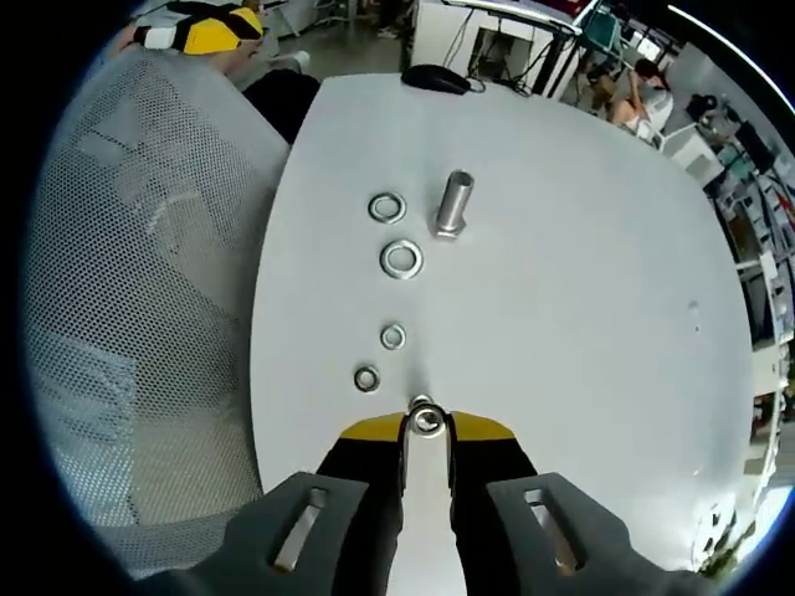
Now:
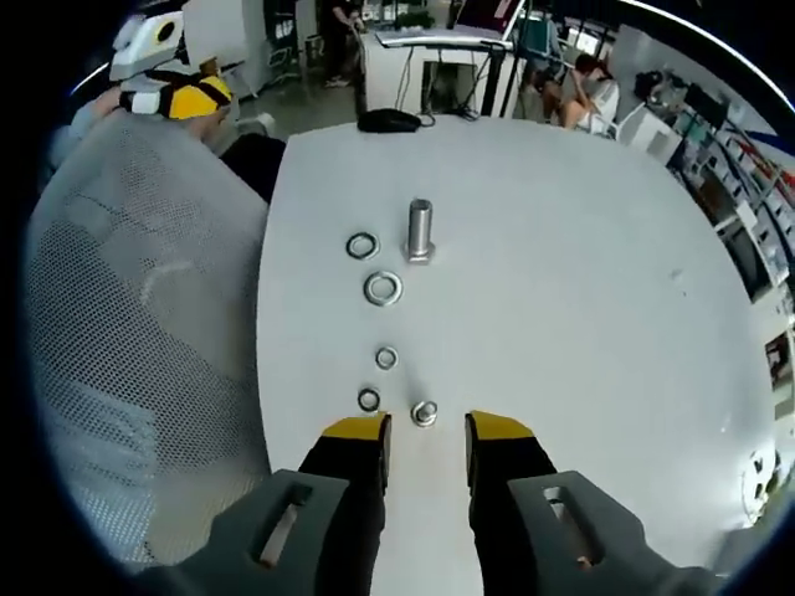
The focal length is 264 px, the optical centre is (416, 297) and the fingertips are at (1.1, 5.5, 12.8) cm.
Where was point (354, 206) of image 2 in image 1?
[384, 163]
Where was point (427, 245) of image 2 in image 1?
[458, 221]
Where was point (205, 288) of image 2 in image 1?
[209, 232]
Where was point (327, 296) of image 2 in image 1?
[339, 257]
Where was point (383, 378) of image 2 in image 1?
[385, 358]
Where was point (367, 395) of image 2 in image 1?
[364, 374]
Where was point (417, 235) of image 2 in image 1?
[451, 209]
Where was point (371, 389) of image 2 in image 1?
[370, 368]
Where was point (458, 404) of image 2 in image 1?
[459, 399]
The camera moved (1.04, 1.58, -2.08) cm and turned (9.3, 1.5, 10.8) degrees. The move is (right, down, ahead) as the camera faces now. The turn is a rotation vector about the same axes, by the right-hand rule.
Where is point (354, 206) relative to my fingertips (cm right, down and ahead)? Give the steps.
Match in image 1: (384, 163)
Lens distortion: too large to triangulate
Depth by eye ~ 29.9 cm
Right of the camera ~ -7.4 cm
Down from the camera ~ -10.9 cm
Offset = (right, down, depth) - fingertips = (-7.4, -10.9, 29.9) - (1.1, 5.5, 12.8) = (-8.5, -16.4, 17.1) cm
Would closing now pinch that exact spot? no
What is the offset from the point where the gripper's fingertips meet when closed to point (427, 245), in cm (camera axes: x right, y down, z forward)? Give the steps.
Match in image 1: (458, 221)
Lens distortion: too large to triangulate
Depth by eye ~ 24.6 cm
Right of the camera = (x - centre x) * depth / focal length = (427 - 416) * 24.6 / 264 = 1.0 cm
Down from the camera = (y - centre y) * depth / focal length = (245 - 297) * 24.6 / 264 = -4.8 cm
Offset = (right, down, depth) - fingertips = (1.0, -4.8, 24.6) - (1.1, 5.5, 12.8) = (-0.1, -10.3, 11.8) cm
Would closing now pinch that exact spot? no
